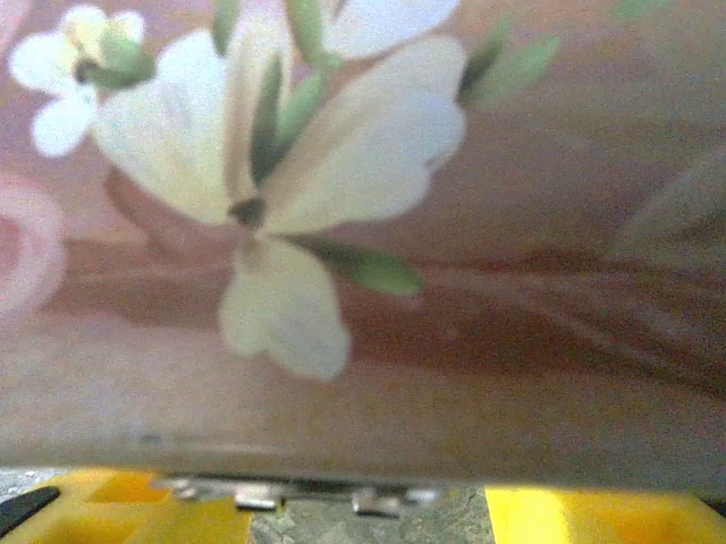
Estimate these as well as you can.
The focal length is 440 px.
Report the depth value at the point at (x=142, y=483). Answer in cm. Leave out the unit. -> 7.3
Does the point at (x=23, y=498) lie farther from the camera than the point at (x=425, y=518)? -> no
How far are the point at (x=425, y=518) and the point at (x=23, y=498) from each other? Answer in cm. Leave out the unit. -> 7.7
